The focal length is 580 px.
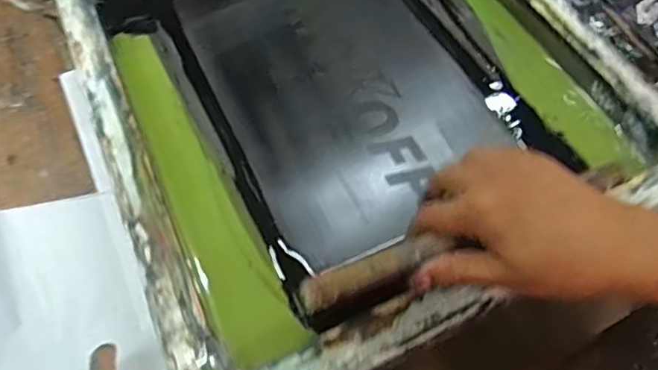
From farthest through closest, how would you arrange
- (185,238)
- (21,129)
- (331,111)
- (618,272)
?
1. (21,129)
2. (331,111)
3. (185,238)
4. (618,272)

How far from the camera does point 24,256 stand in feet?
1.784

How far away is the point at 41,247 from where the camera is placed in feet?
1.806

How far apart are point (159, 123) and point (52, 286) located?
0.170 m

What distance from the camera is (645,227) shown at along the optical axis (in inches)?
12.75

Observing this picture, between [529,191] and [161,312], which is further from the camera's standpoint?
[161,312]

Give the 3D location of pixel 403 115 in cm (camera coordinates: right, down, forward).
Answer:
(7.3, -6.8, 55.5)

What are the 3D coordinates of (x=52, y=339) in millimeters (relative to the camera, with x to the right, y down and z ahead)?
(-224, 125, 514)

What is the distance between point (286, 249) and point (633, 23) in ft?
1.529

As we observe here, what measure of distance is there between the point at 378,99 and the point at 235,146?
0.473ft

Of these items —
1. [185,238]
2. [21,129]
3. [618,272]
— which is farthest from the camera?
[21,129]

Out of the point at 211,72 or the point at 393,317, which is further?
the point at 211,72

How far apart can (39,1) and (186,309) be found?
455 mm

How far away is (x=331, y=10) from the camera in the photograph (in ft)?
2.104

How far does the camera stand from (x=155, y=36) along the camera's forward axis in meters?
0.641

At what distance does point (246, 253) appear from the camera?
19.57 inches

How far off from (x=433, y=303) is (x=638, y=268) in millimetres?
145

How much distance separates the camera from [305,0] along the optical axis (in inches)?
25.76

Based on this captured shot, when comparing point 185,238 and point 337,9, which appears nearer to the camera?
point 185,238

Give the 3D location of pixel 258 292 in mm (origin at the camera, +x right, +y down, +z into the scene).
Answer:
(-54, 84, 477)

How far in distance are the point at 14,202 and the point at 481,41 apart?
48.3 centimetres

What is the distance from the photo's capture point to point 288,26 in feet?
2.077

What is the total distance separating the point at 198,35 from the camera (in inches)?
25.08
